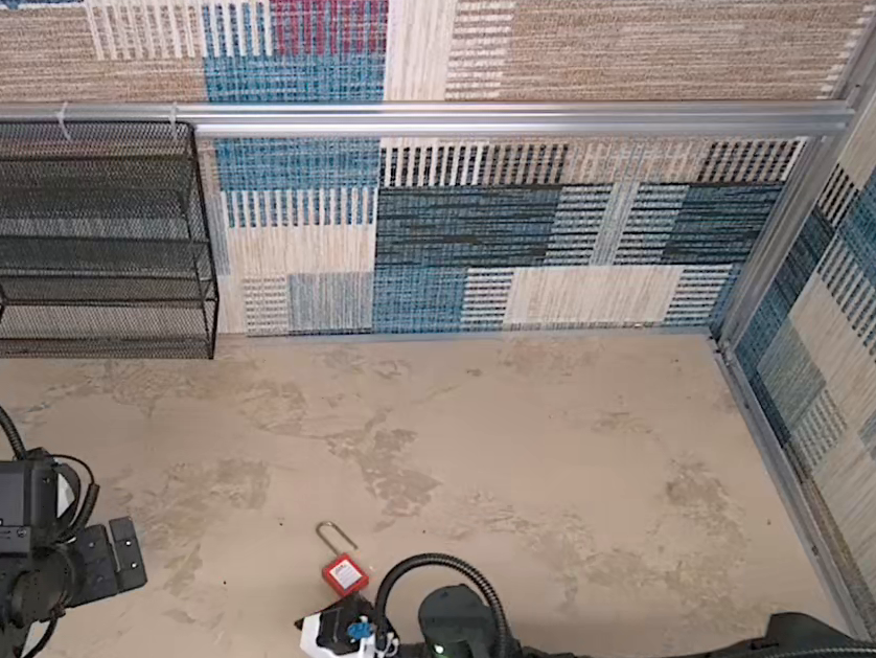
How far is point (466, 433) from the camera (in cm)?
112.5
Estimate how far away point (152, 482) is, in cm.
107.4
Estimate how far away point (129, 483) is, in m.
1.07
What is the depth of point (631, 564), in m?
0.99
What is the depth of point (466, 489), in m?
1.06
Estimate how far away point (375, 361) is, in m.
1.21
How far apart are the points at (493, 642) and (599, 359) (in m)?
0.70
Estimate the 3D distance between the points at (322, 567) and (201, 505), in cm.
18.9
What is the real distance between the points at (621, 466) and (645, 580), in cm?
18.0
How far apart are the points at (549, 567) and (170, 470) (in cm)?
50.9
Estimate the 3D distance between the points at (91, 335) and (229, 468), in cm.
34.8
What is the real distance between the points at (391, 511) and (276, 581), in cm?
18.2
